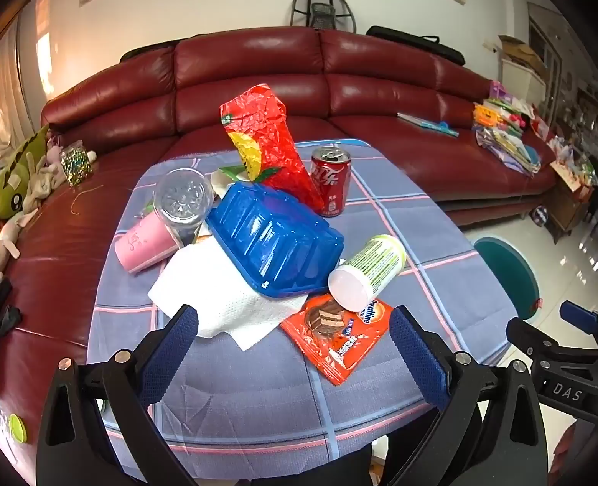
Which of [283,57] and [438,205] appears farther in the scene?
[283,57]

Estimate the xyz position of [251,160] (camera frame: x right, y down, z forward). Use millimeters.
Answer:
(-60, -103, 279)

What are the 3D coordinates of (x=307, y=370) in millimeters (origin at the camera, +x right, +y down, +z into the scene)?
(8, 122, 203)

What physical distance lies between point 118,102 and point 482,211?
5.939 ft

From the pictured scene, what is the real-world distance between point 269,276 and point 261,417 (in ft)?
0.430

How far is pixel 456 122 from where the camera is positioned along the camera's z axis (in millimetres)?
1081

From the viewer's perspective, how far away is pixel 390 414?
0.539ft

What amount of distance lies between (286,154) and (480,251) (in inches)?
19.01

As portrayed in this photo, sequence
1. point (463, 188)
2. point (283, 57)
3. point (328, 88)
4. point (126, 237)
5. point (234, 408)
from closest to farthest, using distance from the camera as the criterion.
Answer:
point (234, 408) → point (126, 237) → point (463, 188) → point (283, 57) → point (328, 88)

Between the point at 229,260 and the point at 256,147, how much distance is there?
0.146 metres

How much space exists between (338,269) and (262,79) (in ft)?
3.387

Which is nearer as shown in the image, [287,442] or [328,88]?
[287,442]

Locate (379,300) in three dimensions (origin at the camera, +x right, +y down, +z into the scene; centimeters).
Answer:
(8.8, 6.3, 24.5)

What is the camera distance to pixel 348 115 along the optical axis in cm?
99.3

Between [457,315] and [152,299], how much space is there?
1.098 ft

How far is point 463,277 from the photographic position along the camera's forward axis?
0.276 m

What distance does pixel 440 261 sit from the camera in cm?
29.7

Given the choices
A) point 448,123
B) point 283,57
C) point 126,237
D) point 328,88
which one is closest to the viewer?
point 126,237

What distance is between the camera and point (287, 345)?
0.726ft

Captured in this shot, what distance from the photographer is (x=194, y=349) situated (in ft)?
0.694

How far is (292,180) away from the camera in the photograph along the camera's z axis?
0.923ft

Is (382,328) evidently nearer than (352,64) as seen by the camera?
Yes

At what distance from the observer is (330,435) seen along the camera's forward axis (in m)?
0.155
